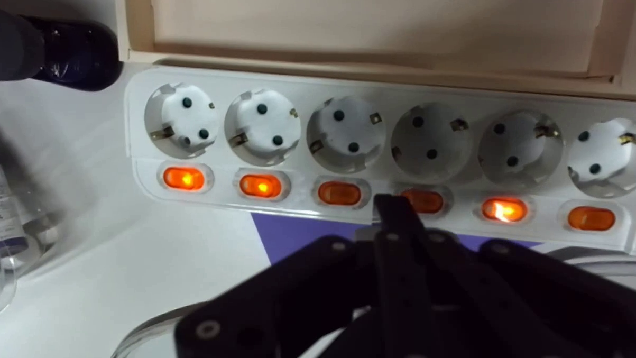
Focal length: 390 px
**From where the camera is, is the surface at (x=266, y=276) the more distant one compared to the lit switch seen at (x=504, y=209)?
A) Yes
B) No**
B)

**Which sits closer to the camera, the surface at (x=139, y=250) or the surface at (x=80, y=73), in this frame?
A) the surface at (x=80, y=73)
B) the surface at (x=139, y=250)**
A)

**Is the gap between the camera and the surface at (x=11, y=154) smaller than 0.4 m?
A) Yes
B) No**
A)

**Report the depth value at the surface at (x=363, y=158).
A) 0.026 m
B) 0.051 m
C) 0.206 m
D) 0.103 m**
C)

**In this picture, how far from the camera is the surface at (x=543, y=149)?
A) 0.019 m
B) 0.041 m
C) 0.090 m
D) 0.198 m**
D)

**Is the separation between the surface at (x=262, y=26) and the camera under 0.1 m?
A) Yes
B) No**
B)

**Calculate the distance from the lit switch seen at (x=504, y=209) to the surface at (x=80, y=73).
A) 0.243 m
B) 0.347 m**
A)

